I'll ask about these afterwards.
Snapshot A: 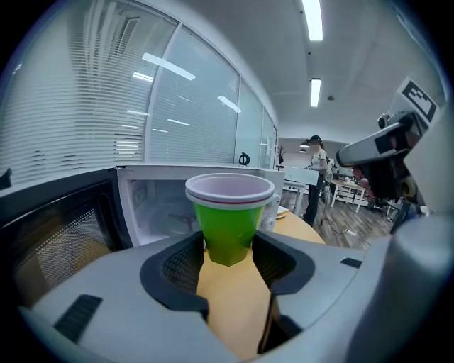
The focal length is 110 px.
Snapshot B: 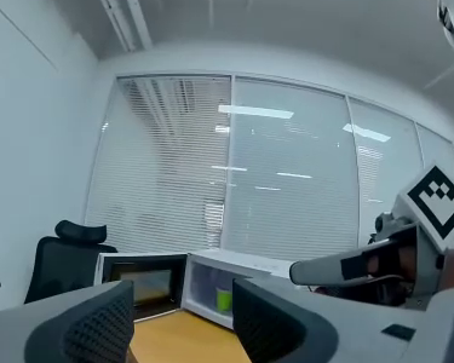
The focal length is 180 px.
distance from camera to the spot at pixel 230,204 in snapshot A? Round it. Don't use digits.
Seven centimetres

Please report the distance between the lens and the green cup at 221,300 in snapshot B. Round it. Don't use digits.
Sixty-seven centimetres

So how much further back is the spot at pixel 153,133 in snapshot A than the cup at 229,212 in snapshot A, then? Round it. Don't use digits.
Fifty-nine centimetres

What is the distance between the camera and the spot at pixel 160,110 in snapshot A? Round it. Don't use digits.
Sixty-five centimetres

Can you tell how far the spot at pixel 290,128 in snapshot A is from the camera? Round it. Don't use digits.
Three hundred ninety-two centimetres

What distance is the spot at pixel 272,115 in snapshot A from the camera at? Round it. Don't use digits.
Three hundred eight centimetres

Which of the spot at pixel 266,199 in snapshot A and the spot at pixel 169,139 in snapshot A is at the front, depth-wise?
The spot at pixel 266,199 in snapshot A

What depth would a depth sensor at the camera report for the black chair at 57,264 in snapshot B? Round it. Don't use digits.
Seventy-seven centimetres

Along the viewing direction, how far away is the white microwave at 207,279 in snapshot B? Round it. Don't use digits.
Seventy-four centimetres

